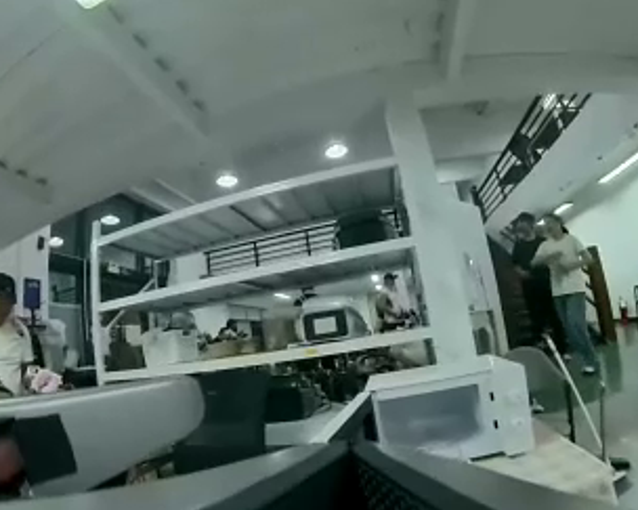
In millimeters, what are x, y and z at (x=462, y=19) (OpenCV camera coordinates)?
(785, -1402, 1525)

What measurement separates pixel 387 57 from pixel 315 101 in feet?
2.00

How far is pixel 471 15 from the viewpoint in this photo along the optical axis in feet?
4.87

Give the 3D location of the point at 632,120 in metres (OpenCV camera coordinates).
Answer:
(3.708, -1.778, 2.629)

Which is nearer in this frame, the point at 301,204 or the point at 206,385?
the point at 206,385

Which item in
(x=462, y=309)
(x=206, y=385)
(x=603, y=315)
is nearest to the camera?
(x=206, y=385)

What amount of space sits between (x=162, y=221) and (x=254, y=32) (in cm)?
127.6

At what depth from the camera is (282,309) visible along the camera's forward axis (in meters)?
1.78

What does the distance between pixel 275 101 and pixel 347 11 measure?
2.921 ft

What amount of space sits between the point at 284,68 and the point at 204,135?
798mm

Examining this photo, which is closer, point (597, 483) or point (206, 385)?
point (597, 483)

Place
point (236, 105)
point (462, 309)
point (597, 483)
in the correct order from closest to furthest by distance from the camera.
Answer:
point (597, 483) < point (462, 309) < point (236, 105)

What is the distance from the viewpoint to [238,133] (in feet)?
7.95

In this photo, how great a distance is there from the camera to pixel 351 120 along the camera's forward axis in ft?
7.88

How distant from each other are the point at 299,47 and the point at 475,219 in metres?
2.92

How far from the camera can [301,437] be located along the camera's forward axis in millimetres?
1359

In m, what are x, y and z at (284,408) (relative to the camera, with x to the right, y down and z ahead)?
(-0.201, 0.814, 1.580)

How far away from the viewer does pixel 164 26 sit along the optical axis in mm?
1610

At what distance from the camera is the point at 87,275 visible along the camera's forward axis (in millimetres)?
5364

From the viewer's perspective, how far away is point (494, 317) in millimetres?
3342

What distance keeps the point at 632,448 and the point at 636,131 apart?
155.07 inches

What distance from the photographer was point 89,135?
7.573ft

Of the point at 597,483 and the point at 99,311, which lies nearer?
the point at 597,483
